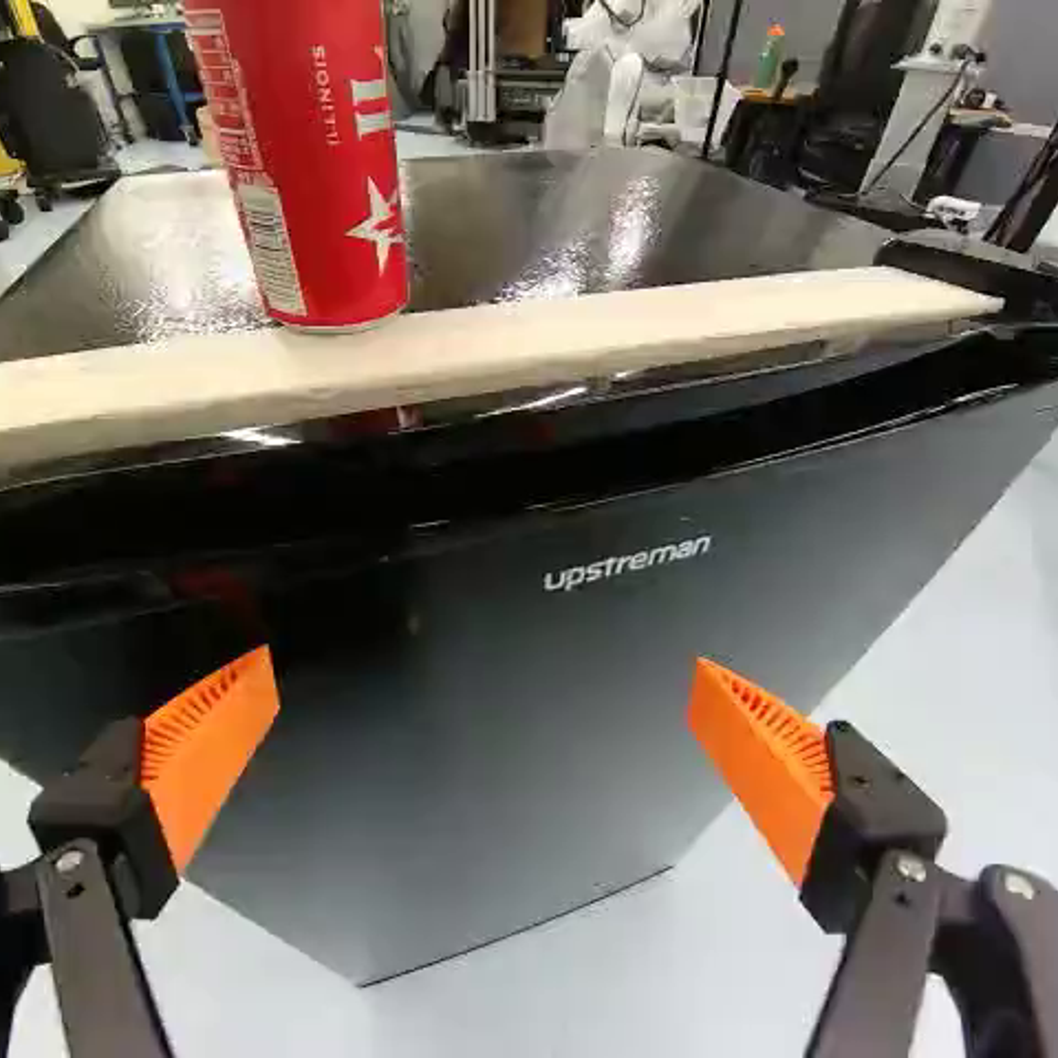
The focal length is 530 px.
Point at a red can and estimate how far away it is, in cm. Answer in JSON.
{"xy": [294, 71], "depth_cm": 14.5}
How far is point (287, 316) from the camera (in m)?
0.195
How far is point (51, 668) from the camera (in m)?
0.161
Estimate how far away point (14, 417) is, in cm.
16.0
